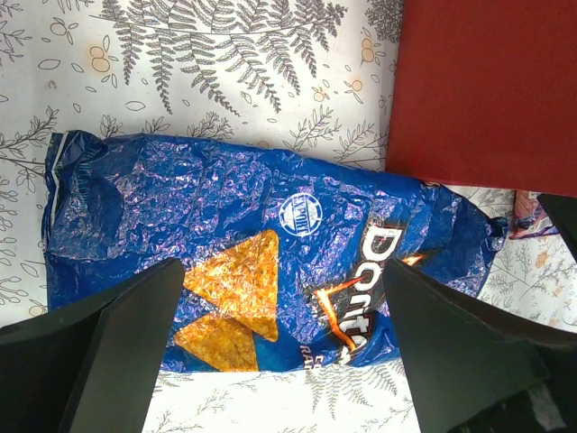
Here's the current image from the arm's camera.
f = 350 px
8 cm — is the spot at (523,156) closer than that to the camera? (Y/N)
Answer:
N.
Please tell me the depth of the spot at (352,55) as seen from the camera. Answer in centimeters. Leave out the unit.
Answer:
25.6
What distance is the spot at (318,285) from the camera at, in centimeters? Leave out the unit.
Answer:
24.3
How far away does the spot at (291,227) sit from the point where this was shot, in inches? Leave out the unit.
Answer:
9.0
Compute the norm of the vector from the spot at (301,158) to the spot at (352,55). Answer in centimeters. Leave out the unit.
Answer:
9.6
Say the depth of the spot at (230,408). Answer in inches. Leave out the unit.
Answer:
10.9
